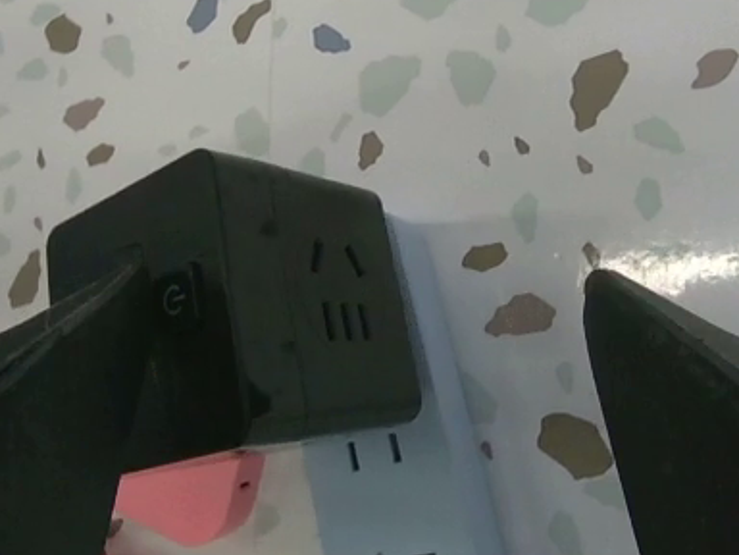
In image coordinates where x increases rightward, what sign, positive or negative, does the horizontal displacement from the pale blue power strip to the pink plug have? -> negative
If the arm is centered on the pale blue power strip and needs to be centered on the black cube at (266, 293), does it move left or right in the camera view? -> left
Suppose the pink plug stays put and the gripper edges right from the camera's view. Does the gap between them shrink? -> no
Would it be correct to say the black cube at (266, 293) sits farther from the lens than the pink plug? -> no
